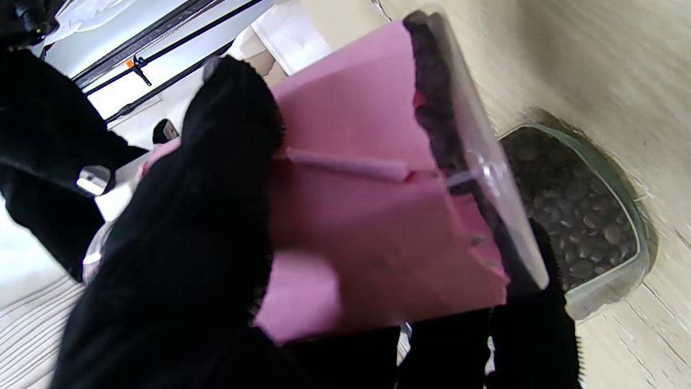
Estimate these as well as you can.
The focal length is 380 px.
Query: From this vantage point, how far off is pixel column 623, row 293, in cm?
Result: 20.1 cm
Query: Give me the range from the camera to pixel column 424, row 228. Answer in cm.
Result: 7.9 cm
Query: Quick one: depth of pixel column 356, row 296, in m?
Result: 0.089 m
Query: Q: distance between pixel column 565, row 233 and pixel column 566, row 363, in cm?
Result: 9.9 cm
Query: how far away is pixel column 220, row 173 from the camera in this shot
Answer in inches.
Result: 2.5 in
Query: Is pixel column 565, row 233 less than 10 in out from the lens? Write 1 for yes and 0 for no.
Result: 1
